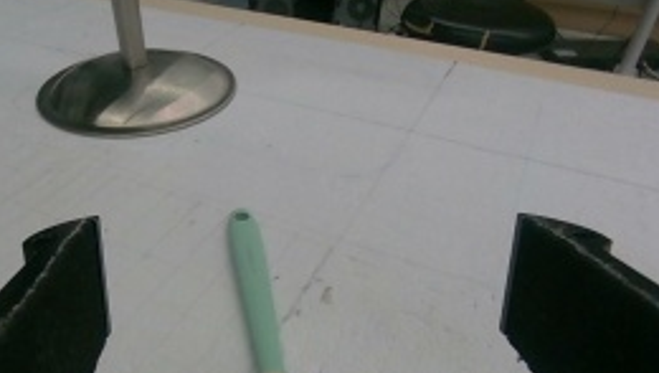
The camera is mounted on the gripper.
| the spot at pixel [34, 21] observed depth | 52 cm |
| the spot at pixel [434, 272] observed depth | 27 cm |
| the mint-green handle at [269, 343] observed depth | 22 cm |
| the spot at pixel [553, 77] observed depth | 47 cm |
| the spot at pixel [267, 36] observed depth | 51 cm |
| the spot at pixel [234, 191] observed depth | 31 cm |
